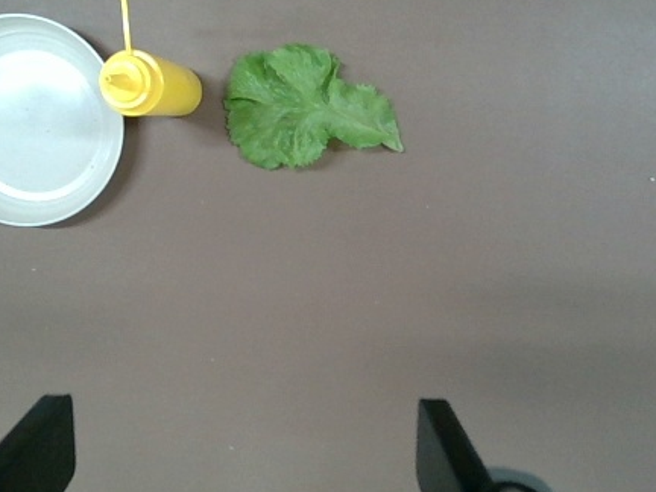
How big is the gap between the gripper tips and the lettuce leaf at (290, 104)? (in meters) Return JSON.
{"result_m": 0.410}
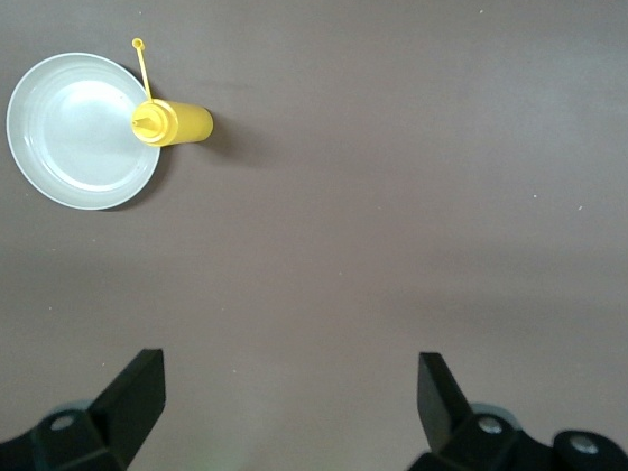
How big is the gap between the gripper tips and the yellow squeeze bottle at (162, 122)? (in meters) Return JSON.
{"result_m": 0.325}
